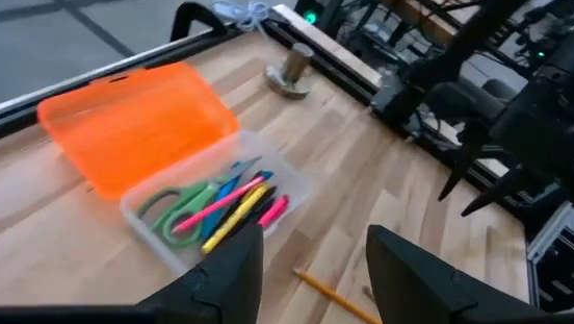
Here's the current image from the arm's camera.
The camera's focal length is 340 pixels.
Input: Which direction in the picture, left or right, would the lid travel if it were pushed directly toward the gripper?
Output: Right.
Input: With x growing to the right, is centre_x minus the lid's x greater than zero?
Output: Yes.
